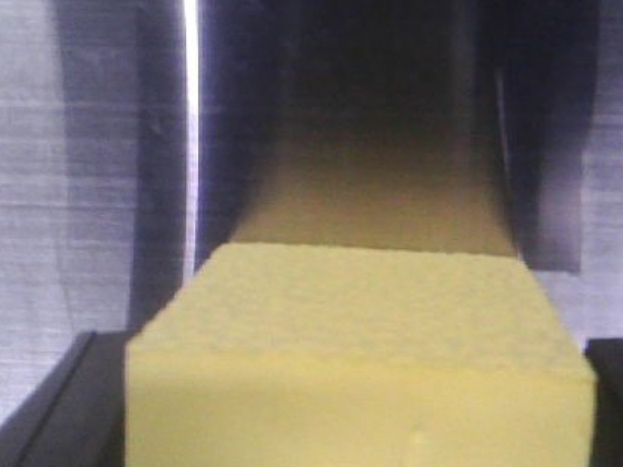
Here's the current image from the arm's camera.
> Tell me how far into the scene the surface at (416, 260) sits, measured from the camera. [centimeters] Answer in JSON.
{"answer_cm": 13.9}
> Quick one: the surface at (272, 228) nearer the lens than the surface at (258, 329)? Answer in JSON.
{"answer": false}
> Camera distance of the surface at (451, 74)? [centimeters] Answer in JSON.
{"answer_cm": 14.2}
> Where along the depth axis is the surface at (45, 463), counting from the camera? [centimeters] Answer in JSON.
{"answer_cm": 8.3}
